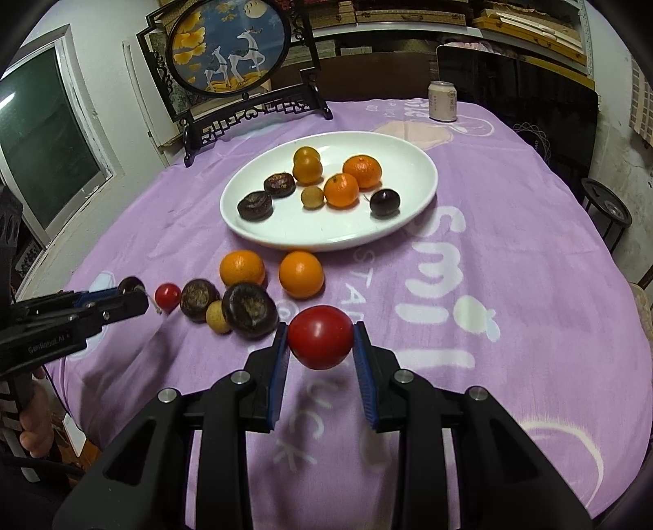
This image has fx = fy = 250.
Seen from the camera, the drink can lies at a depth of 15.8 in.
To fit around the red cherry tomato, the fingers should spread 1.2 in.
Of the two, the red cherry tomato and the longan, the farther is the longan.
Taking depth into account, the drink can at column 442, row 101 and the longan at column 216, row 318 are 21.9 in apart.
